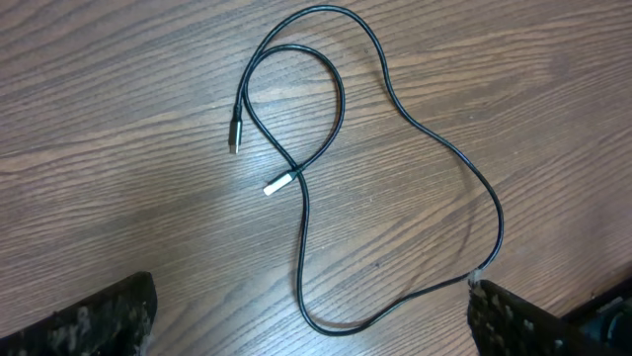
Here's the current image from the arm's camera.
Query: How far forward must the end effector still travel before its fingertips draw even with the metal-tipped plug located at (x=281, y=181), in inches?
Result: 7.7
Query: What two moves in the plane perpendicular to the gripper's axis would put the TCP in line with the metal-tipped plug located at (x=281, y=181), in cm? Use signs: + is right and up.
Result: [-3.2, -6.1]
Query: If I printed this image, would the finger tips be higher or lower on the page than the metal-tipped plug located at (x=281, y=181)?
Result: lower
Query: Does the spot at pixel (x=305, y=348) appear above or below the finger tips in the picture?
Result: below
